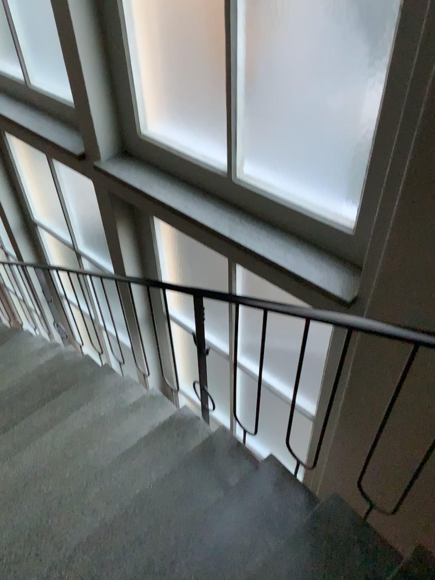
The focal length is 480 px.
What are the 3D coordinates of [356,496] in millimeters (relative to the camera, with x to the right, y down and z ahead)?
(634, 967, 2188)

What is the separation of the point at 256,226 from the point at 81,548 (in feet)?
5.06

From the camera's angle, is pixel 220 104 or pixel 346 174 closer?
pixel 346 174

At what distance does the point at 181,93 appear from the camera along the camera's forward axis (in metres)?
2.07

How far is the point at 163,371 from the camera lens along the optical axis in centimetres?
292

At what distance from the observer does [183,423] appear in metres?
2.61

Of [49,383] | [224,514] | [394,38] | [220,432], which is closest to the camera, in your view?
[394,38]

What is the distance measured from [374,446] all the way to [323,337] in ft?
1.70

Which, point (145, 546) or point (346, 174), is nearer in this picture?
point (346, 174)

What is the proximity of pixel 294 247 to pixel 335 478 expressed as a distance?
1111mm

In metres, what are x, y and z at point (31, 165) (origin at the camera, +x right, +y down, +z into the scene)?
(-1.36, -0.87, 3.53)

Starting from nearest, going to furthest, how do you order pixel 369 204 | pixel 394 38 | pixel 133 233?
pixel 394 38 → pixel 369 204 → pixel 133 233

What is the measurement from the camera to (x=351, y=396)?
1.90m

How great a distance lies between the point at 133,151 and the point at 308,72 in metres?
1.17

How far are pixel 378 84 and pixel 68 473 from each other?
2309mm

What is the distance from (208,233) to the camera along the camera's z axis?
2.10m

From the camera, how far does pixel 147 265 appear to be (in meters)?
2.97

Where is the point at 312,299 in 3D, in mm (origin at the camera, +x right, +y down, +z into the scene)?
(373, 59, 1867)

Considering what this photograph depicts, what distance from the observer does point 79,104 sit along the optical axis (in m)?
2.30

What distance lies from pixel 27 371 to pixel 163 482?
230cm

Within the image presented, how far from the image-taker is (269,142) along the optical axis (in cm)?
185

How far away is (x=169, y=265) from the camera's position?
2867 mm

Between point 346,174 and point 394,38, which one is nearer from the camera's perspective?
point 394,38
